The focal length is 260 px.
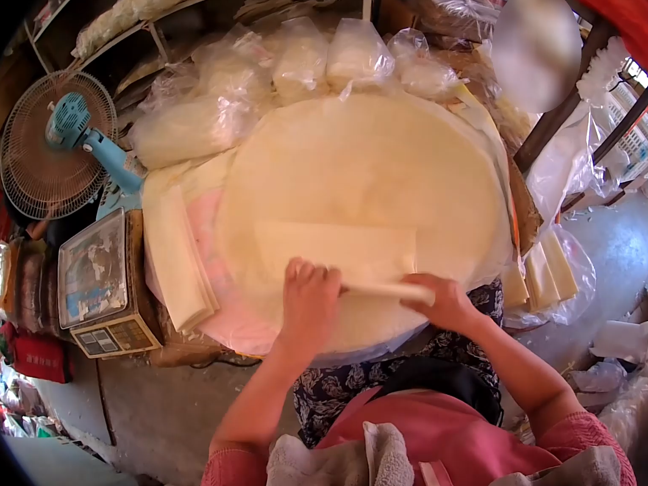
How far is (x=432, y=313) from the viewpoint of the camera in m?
0.347

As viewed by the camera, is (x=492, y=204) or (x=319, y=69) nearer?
(x=492, y=204)

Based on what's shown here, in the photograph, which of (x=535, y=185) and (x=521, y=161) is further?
(x=521, y=161)

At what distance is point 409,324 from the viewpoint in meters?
0.431

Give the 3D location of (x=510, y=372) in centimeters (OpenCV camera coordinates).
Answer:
(25.8, 18.7, 26.7)

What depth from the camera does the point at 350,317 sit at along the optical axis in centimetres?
39.9

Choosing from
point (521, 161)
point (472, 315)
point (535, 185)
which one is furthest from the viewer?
point (521, 161)

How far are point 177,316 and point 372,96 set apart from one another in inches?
25.44

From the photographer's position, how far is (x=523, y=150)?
43.7cm

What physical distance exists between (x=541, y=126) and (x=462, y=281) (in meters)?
0.371

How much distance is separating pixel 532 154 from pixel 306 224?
0.507m

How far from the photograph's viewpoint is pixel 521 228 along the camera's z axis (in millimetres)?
439

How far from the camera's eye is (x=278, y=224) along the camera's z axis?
18.84 inches

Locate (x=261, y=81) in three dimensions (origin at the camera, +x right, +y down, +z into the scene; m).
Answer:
(-0.182, -0.436, 0.598)

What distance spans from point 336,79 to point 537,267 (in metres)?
0.881

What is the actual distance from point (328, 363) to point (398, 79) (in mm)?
705

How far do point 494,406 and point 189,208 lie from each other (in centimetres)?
74.2

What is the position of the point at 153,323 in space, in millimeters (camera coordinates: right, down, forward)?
(-378, 173, 466)

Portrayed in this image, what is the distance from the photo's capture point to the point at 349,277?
1.424 ft

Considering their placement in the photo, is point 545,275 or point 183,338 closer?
point 183,338

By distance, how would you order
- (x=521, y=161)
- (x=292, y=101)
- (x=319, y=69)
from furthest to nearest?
(x=292, y=101) → (x=319, y=69) → (x=521, y=161)

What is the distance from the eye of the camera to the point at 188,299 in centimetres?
39.2

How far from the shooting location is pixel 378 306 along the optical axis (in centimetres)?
39.6
